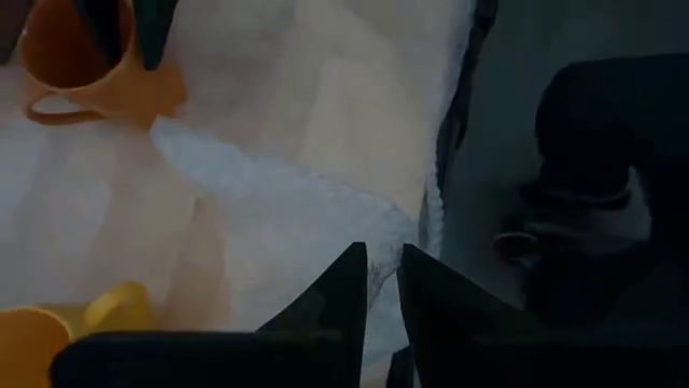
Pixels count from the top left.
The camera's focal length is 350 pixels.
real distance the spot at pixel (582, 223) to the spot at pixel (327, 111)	0.247 m
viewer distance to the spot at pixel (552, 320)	0.285 m
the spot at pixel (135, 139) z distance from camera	0.335 m
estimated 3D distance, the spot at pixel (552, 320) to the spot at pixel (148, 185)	0.375 m
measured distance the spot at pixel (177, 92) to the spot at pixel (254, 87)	0.071 m
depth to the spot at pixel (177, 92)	0.323 m
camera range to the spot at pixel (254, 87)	0.336 m
